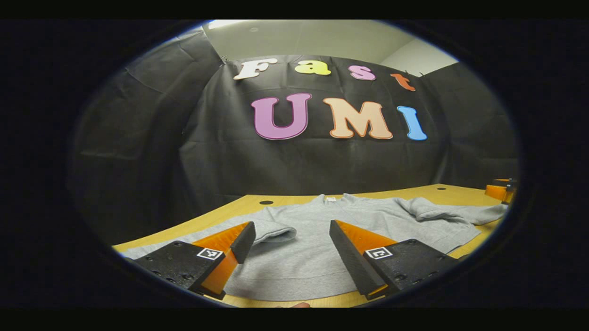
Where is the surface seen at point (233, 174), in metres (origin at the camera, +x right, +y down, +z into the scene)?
(-0.301, 0.053, 0.702)

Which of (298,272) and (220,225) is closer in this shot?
(298,272)

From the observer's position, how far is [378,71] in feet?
2.401

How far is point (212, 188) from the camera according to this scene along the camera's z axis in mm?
696

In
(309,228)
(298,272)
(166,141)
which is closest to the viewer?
(298,272)

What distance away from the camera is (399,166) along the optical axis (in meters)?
0.661

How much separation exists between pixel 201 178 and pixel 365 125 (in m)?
0.905

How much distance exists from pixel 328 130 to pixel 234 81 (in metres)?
0.650

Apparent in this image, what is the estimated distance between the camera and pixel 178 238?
7.51 inches

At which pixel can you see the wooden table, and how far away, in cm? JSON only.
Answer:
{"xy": [228, 211], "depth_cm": 43.4}

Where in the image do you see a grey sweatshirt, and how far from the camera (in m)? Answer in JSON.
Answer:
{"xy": [318, 258], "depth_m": 0.164}

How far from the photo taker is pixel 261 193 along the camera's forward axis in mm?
703

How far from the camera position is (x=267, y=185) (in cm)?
70.2

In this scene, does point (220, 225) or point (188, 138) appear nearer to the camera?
point (220, 225)

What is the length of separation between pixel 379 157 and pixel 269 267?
2.408 ft

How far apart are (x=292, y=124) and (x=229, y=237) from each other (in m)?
0.664

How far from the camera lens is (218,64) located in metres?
0.719

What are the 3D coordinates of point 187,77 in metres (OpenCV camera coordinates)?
(-0.570, -0.537, 0.514)

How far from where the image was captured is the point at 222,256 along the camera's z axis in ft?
0.222
